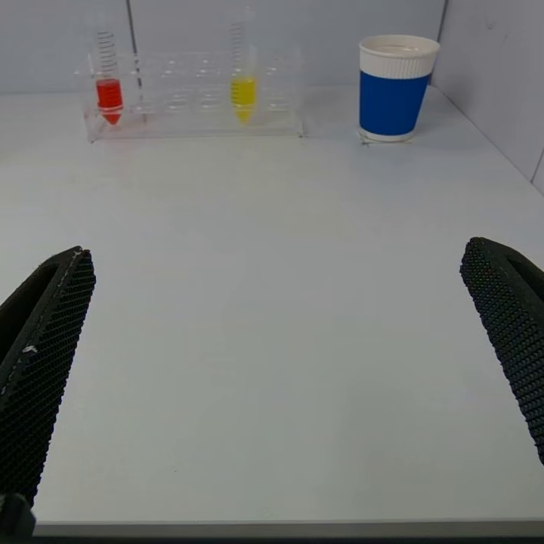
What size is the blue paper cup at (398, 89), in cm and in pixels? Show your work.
True size: about 11.1 cm
Endpoints: (398, 141), (399, 35)
Size in pixels = sqrt((399 - 398)^2 + (141 - 35)^2) = 106 px
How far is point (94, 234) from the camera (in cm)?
39.7
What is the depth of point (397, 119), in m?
0.499
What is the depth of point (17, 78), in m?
0.676
